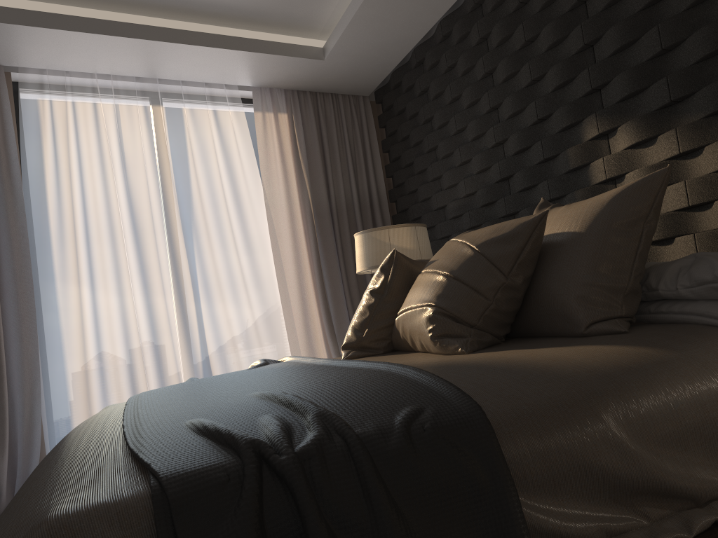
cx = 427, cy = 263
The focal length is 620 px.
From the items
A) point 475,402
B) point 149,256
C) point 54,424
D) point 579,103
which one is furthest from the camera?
point 149,256

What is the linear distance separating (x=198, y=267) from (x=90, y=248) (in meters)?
0.65

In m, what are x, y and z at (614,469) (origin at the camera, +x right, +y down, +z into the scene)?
(0.36, 0.40, 1.19)

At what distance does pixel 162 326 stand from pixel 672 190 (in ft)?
10.1

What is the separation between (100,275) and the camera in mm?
3742

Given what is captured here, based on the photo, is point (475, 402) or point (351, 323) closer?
point (475, 402)

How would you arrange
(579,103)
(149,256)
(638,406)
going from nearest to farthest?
(638,406)
(579,103)
(149,256)

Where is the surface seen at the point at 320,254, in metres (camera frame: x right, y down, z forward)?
(-0.79, -0.06, 4.54)

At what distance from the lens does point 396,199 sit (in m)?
4.74

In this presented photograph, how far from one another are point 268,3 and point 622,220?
2.78 meters

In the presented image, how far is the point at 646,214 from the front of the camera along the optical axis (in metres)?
1.84

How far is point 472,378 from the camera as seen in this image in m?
1.36

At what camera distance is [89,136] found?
383cm

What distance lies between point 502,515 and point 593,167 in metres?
1.99

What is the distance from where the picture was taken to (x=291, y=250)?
175 inches

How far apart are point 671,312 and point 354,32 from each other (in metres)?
2.80

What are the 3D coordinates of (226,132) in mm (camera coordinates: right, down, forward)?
(-1394, -909, 4302)

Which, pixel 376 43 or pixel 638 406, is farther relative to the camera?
pixel 376 43

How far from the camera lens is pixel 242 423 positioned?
114 cm

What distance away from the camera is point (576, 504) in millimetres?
1176

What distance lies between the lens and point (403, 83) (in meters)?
4.38

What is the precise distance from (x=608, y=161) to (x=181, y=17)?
2.69 metres

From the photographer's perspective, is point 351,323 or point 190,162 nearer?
point 351,323
